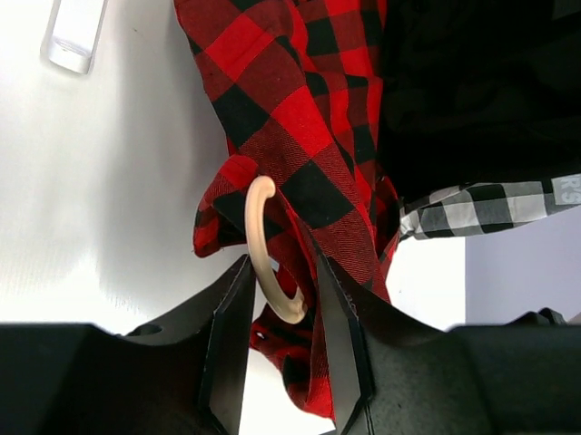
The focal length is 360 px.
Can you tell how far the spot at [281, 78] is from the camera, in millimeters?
~219 mm.
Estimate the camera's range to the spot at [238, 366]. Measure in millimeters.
~107 mm.
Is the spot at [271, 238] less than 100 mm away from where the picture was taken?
No.
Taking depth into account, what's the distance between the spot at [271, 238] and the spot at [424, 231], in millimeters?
~356 mm.
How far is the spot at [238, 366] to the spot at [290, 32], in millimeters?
~218 mm.
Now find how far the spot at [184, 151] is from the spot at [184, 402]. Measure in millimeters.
~332 mm.
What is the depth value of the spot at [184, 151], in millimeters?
~363 mm.
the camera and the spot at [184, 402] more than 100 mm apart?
No.
